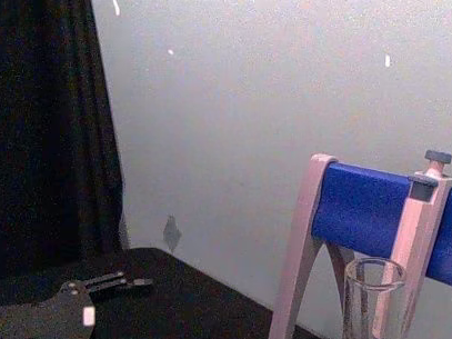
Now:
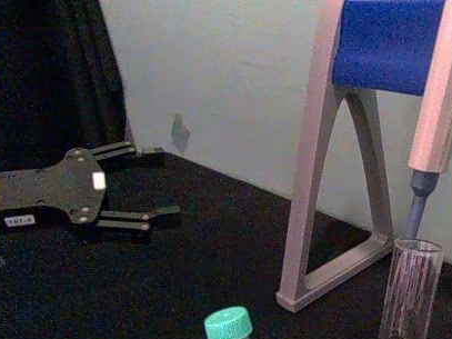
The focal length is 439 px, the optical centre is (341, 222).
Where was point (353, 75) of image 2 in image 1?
[331, 230]
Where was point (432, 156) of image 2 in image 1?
hidden
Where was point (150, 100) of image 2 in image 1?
[146, 199]
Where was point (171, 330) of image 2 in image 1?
out of view
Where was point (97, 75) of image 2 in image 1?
[98, 172]
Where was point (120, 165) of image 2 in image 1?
[110, 295]
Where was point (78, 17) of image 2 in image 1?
[88, 121]
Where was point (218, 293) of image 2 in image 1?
out of view
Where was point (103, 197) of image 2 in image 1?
[91, 334]
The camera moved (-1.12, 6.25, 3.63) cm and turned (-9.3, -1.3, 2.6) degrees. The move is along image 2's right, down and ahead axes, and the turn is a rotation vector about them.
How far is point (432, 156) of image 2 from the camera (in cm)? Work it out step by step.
In image 1: hidden, so can't triangulate
Estimated depth ≈ 27.5 cm
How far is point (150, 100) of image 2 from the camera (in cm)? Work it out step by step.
In image 1: (146, 199)
Lens distortion: small
Without the rotation = (146, 199) rotated by (9.3, 1.3, -2.6) degrees = (152, 136)
Parallax in y = 136 − 100 = 36 px
Pixels from centre = 136 − 222 = -86 px
Depth = (focal length × move down − pixels from centre × move ahead) ÷ parallax = (439 × 6.25 − (-86) × 3.63) ÷ 36 = (2743.75 − (-312.18)) ÷ 36 = 3055.93 ÷ 36 = 84.9 cm
